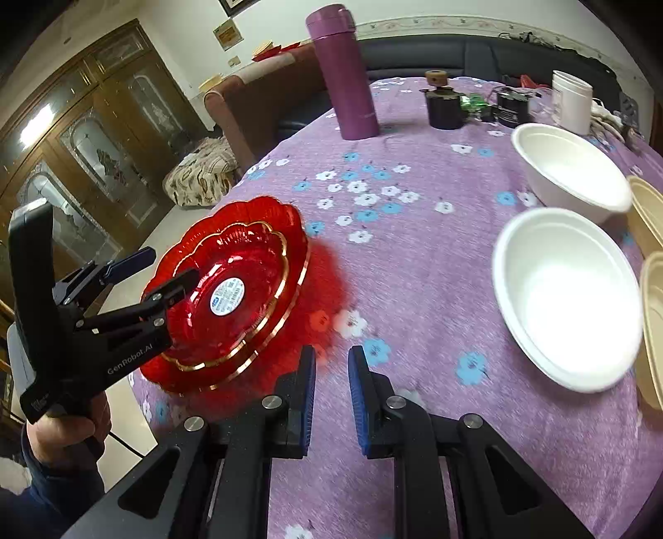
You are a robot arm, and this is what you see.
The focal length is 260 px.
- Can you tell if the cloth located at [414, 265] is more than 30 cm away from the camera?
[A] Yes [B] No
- B
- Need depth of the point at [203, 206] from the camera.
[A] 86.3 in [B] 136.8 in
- A
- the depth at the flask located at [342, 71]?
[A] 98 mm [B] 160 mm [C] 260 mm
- C
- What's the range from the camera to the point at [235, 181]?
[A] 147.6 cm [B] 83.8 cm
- A
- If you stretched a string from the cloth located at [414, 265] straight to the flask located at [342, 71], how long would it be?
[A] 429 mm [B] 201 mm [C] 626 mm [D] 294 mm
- D
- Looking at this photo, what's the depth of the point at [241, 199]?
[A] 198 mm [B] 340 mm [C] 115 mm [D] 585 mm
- B
